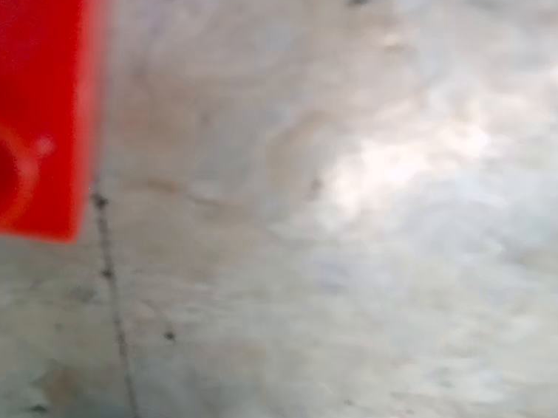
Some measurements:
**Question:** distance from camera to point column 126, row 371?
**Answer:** about 7.3 centimetres

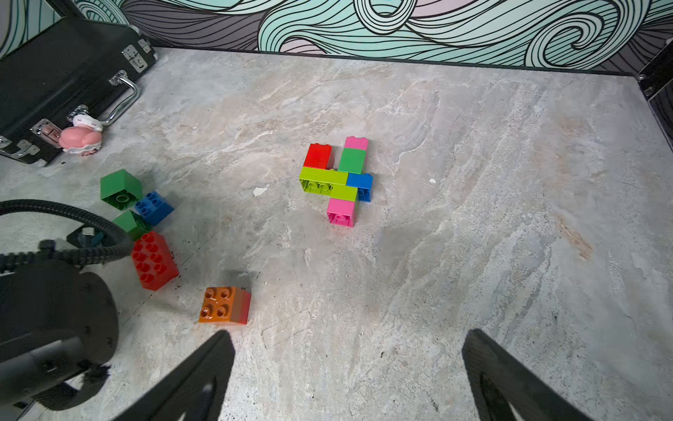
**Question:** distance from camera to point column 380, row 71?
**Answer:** about 46.4 centimetres

